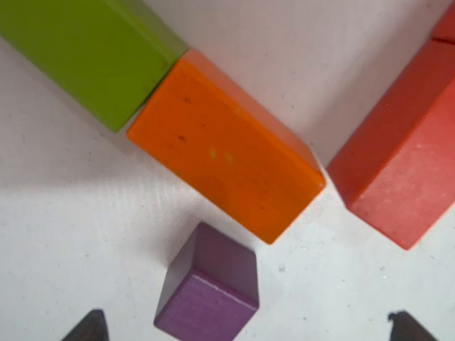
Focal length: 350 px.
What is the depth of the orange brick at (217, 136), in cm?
10.9
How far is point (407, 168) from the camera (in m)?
0.11
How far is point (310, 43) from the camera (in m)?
0.13
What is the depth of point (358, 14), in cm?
12.5
